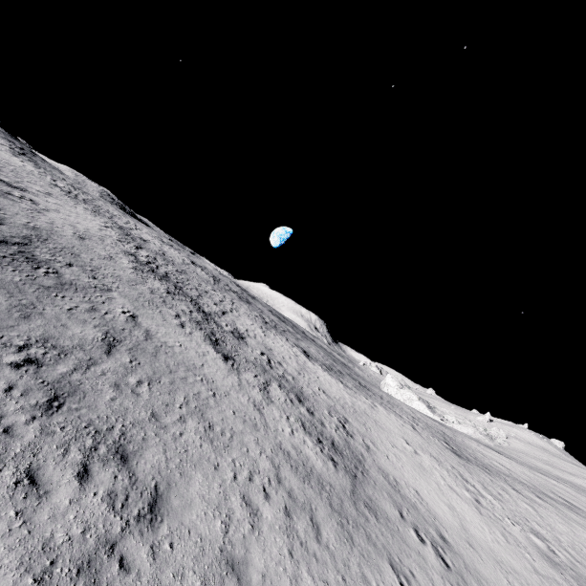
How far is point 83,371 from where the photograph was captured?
35.0 ft

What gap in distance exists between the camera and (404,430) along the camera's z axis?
2920cm

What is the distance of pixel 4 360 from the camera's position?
9.01 m

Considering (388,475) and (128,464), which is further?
(388,475)

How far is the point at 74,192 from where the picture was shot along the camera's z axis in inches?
1964

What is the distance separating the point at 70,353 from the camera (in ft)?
36.3

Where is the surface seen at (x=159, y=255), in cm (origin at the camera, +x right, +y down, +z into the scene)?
(-1801, -494, 4130)

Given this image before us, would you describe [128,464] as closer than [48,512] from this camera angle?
No

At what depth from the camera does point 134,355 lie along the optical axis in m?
13.6

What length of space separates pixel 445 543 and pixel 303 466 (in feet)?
26.0

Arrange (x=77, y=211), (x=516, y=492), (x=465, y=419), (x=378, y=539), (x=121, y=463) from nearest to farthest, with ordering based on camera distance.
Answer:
(x=121, y=463), (x=378, y=539), (x=516, y=492), (x=77, y=211), (x=465, y=419)

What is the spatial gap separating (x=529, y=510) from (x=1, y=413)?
3435cm

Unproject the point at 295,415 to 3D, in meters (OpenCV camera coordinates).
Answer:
(0.17, 7.30, 18.15)

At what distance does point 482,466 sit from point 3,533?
37.9 metres

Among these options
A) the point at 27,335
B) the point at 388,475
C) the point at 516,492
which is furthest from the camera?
the point at 516,492

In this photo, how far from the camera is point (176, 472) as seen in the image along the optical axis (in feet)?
30.2

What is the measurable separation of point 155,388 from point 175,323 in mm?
8348

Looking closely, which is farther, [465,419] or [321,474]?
[465,419]

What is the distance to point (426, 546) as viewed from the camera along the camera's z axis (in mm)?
13343

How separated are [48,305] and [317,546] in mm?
13815

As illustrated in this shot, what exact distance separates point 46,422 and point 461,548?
60.0 ft

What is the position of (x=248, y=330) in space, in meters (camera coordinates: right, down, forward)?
(-4.68, 3.94, 31.85)

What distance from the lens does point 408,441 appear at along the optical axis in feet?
86.8
